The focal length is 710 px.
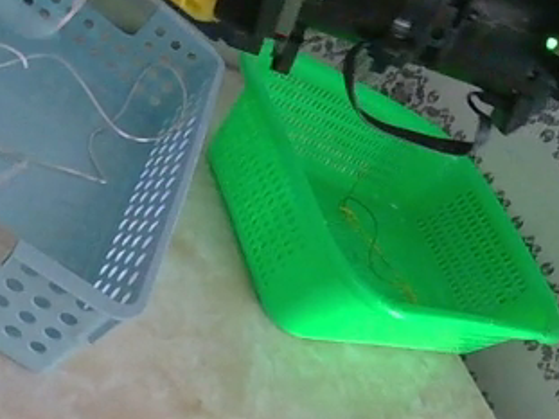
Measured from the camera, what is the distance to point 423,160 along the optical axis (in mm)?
790

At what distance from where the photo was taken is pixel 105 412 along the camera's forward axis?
373 mm

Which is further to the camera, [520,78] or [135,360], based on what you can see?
[135,360]

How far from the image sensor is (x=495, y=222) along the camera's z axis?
30.11 inches

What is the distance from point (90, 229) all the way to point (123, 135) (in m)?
0.107

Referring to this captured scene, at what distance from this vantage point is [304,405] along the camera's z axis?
50.1cm

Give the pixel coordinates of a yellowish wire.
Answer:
(347,211)

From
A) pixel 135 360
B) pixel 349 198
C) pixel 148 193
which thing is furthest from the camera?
pixel 349 198

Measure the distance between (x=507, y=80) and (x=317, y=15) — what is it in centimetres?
8.4

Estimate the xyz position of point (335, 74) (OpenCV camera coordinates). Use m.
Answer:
(0.049, -0.120, 0.652)

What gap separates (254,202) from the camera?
53.7 cm

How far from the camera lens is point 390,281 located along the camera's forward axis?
0.698 m

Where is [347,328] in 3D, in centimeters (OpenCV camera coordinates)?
(5.0, 8.7, 52.0)

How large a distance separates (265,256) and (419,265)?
29.9 centimetres

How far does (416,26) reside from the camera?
295 millimetres

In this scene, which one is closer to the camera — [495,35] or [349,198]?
[495,35]

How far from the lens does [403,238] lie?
784mm

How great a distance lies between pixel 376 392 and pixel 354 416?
1.82 inches
